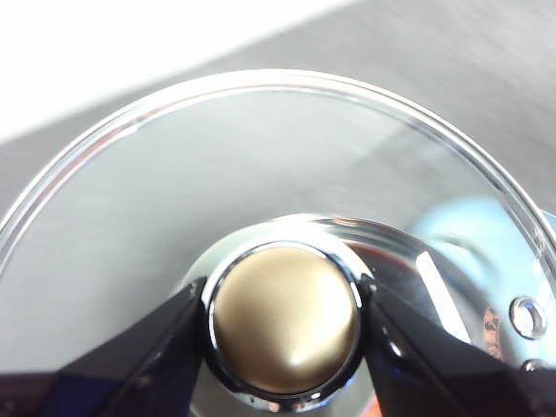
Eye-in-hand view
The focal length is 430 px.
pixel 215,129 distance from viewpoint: 64 centimetres
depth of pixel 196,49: 69 centimetres
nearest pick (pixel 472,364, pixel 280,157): pixel 472,364
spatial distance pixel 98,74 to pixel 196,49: 16 centimetres
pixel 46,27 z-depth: 55 centimetres
